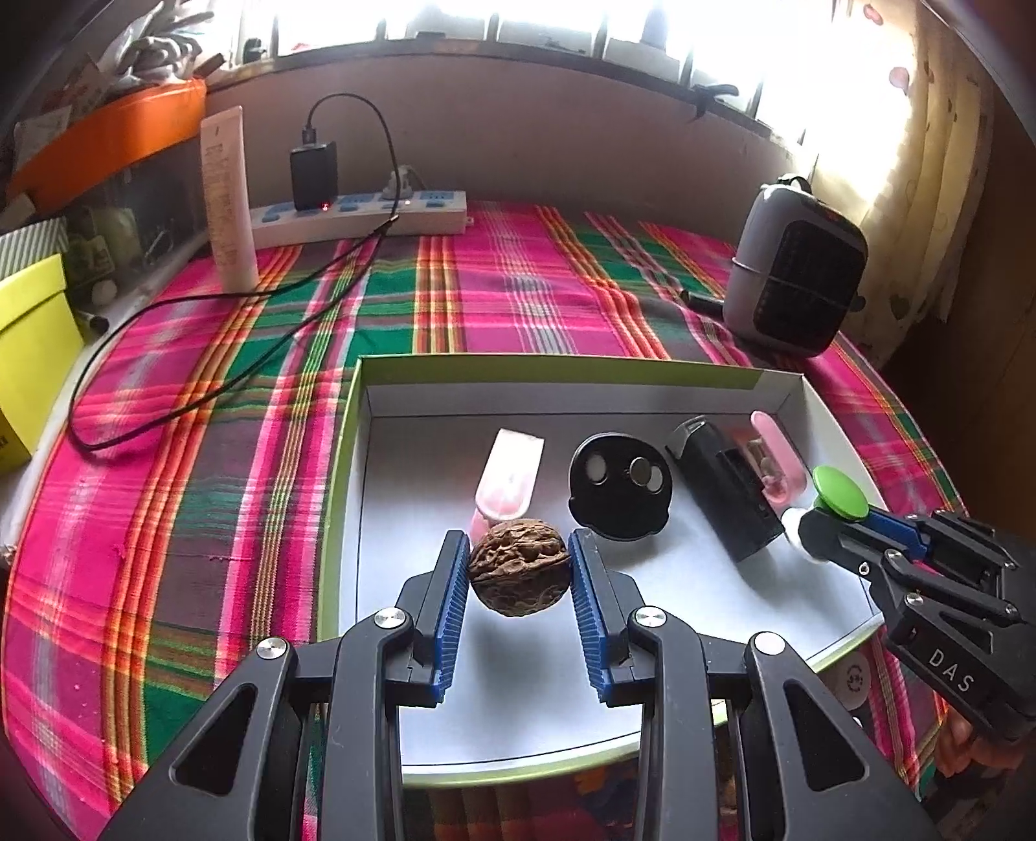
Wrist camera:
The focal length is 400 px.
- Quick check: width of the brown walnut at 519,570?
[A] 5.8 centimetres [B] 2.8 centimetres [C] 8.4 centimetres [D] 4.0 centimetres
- [B] 2.8 centimetres
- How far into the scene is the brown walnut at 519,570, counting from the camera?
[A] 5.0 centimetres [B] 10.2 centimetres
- [B] 10.2 centimetres
